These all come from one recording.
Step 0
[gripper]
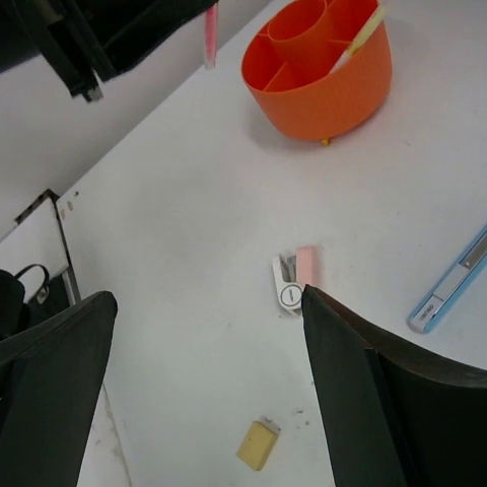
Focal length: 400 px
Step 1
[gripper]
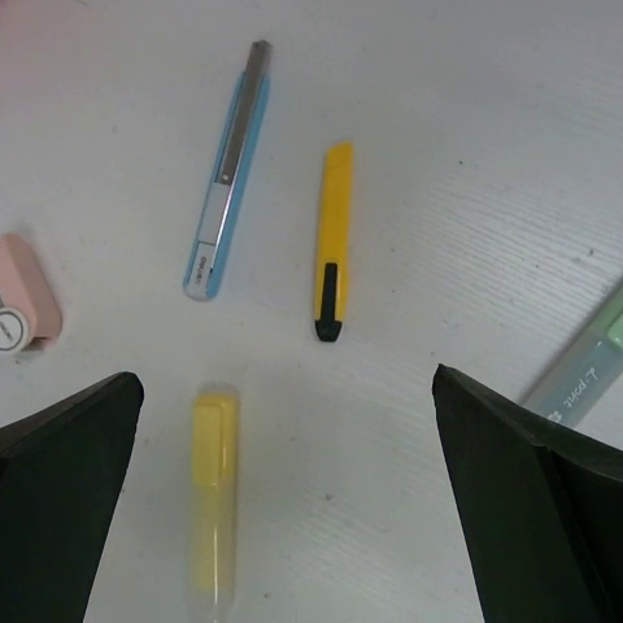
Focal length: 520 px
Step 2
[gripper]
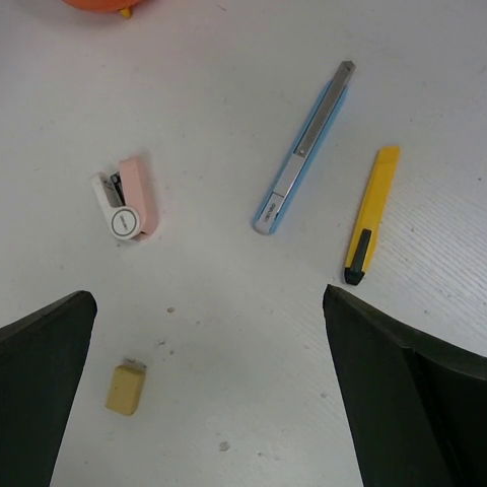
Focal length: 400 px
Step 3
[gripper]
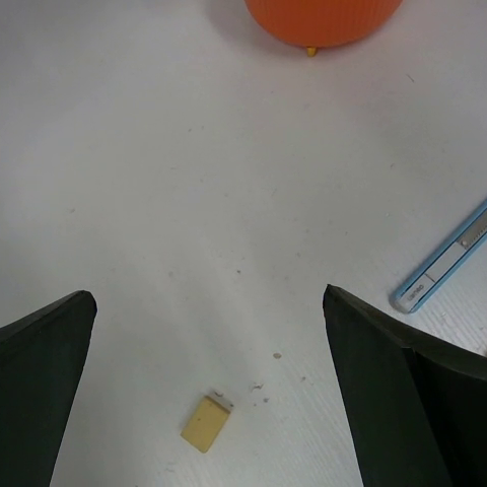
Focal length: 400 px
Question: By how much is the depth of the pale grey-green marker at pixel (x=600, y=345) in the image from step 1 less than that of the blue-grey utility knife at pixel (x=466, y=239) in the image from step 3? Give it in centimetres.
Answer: 4.7

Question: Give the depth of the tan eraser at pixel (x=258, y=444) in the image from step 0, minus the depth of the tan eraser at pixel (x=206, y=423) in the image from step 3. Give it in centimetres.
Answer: 4.7

